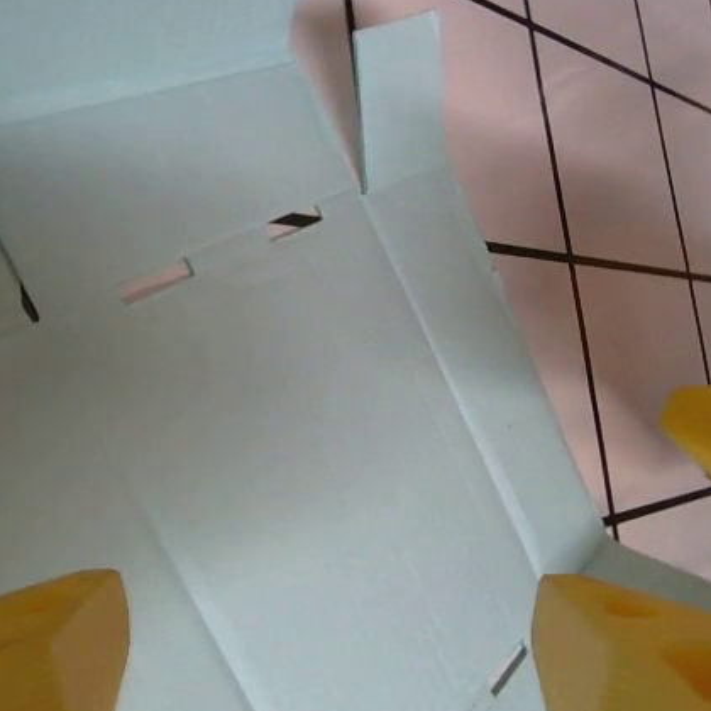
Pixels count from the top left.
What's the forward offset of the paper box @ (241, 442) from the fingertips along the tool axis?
Roughly 6.6 cm
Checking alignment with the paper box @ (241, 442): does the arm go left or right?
Left
